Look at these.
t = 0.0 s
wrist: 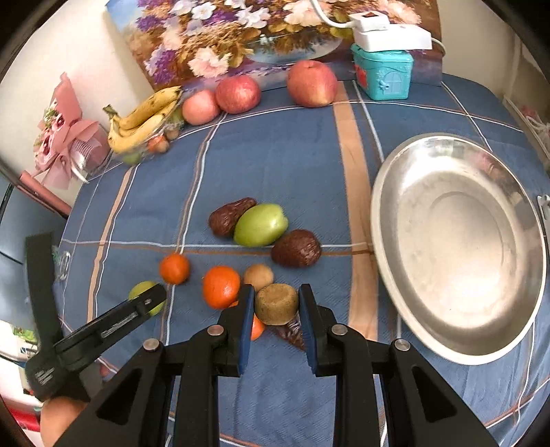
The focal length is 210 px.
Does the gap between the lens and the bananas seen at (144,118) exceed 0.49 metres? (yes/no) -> No.
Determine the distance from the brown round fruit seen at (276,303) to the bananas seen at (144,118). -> 0.418 metres.
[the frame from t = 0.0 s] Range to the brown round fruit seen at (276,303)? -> 0.100 metres.
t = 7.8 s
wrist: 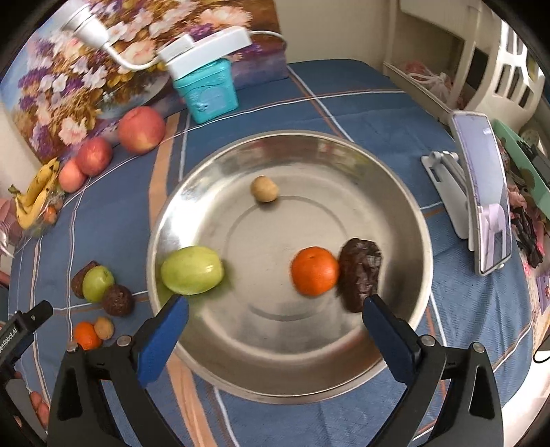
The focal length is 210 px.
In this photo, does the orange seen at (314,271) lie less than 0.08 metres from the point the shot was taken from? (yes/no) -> No.
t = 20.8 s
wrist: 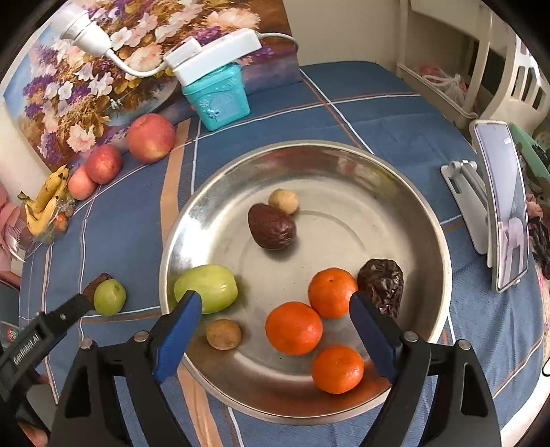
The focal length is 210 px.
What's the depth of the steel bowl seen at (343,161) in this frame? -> 0.174 metres.
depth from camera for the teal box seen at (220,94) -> 0.218 metres.
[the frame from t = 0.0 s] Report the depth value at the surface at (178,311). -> 0.204 metres.
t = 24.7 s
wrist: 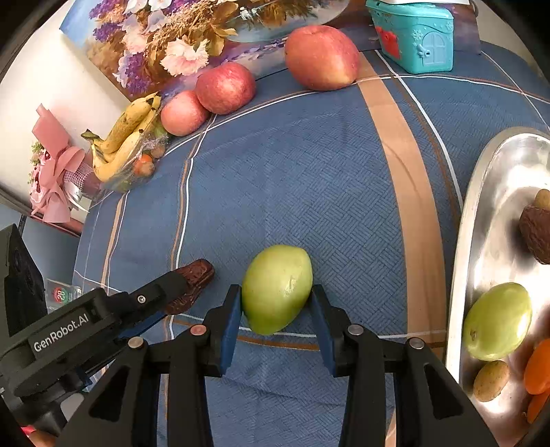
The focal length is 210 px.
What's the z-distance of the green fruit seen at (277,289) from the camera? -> 0.103 metres.
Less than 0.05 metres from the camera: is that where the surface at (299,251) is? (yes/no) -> No.
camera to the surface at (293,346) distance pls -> 0.116 metres.
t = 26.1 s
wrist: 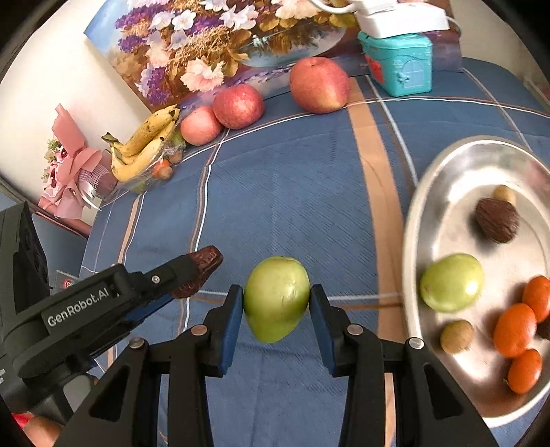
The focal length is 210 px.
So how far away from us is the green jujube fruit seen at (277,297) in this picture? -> 0.104 metres.
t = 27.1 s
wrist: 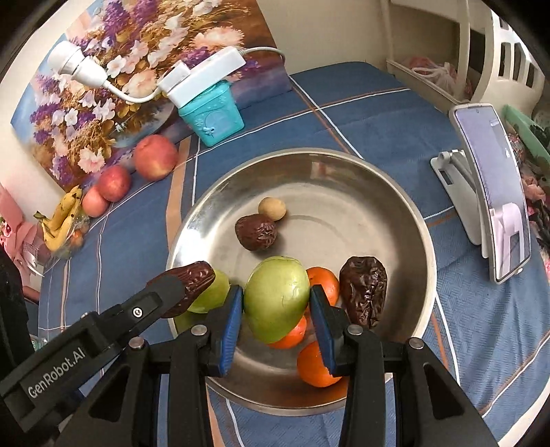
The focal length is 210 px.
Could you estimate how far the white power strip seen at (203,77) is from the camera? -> 0.205 metres.
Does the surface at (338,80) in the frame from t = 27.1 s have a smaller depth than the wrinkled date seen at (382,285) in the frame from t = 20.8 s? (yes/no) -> No.
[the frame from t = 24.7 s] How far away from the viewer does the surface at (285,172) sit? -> 0.153 metres.
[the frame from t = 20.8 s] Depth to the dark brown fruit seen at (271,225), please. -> 0.159 metres.
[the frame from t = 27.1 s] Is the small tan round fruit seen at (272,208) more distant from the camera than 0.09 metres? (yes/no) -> Yes.
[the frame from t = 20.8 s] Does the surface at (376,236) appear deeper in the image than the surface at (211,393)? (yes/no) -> Yes.
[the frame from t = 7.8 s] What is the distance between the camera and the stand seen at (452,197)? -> 0.165 metres.
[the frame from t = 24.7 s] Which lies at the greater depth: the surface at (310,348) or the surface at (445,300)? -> The surface at (310,348).
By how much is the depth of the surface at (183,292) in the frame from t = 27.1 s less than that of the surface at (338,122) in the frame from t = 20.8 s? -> 0.114 metres.
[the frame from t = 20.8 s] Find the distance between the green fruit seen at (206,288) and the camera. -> 0.141 metres.
